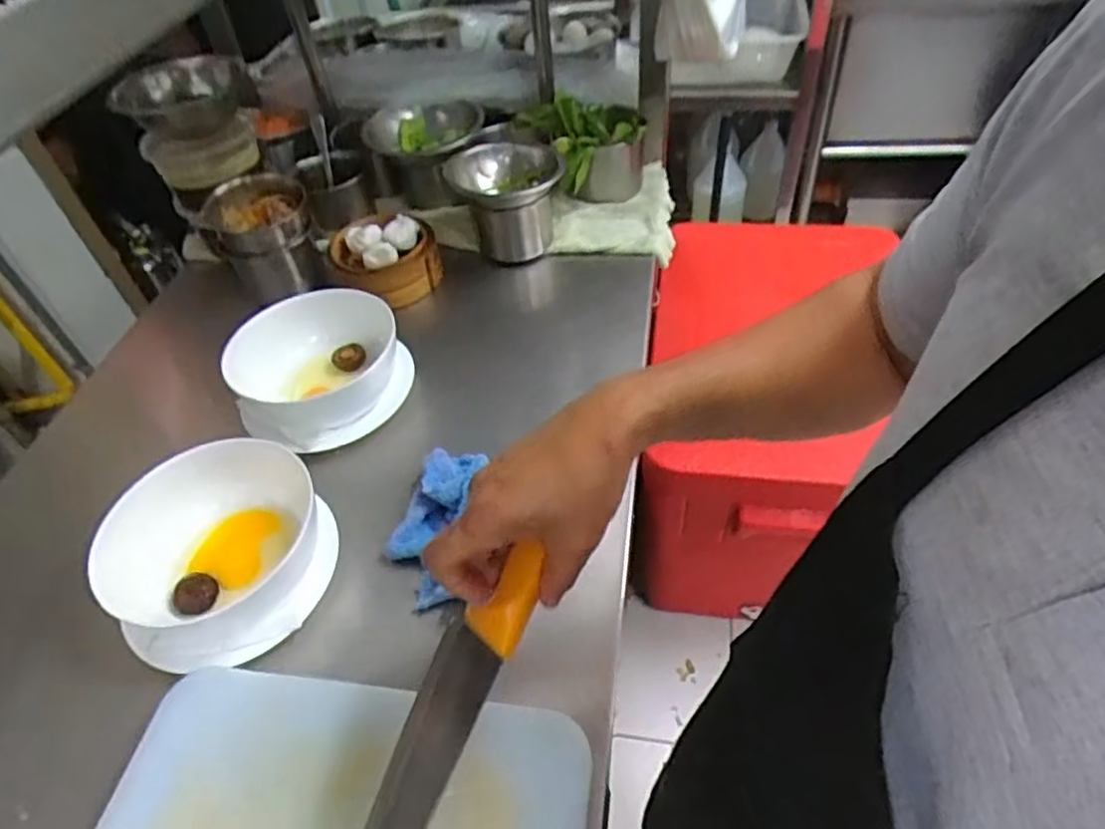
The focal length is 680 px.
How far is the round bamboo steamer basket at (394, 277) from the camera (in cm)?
94.2
